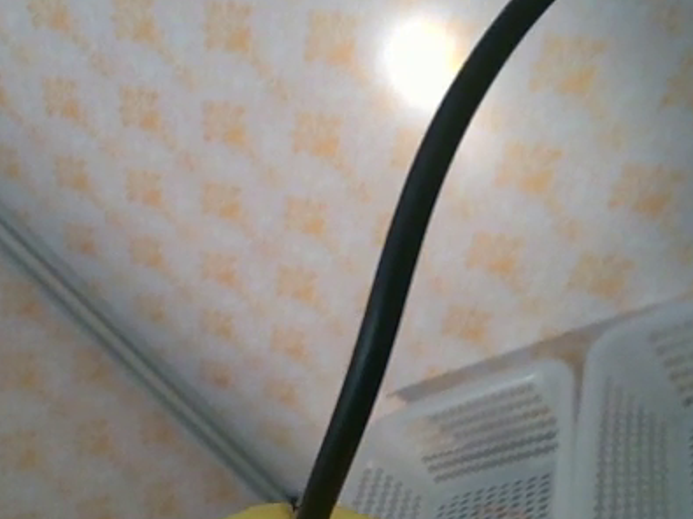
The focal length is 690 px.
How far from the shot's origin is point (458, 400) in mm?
716

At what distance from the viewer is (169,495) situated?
883 mm

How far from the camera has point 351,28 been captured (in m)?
0.56

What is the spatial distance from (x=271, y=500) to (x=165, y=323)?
31.8 cm

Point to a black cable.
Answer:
[400, 270]

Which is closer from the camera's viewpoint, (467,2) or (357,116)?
(467,2)

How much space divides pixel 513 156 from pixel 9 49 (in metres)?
0.51

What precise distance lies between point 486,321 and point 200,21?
396mm

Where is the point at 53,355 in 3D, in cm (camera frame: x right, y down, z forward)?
(-36.9, 12.0, 83.8)

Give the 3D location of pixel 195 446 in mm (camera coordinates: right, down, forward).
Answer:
(-212, 262, 941)

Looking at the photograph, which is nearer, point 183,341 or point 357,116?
point 357,116

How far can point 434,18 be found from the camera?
1.765ft

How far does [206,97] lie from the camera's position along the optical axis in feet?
2.12

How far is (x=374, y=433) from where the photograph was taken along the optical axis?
0.77 meters

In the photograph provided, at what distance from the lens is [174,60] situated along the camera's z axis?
2.079 ft

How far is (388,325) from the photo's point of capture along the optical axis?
7.1 cm

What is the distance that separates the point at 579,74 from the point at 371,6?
0.17m

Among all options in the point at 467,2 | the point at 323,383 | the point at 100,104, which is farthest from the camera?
the point at 323,383
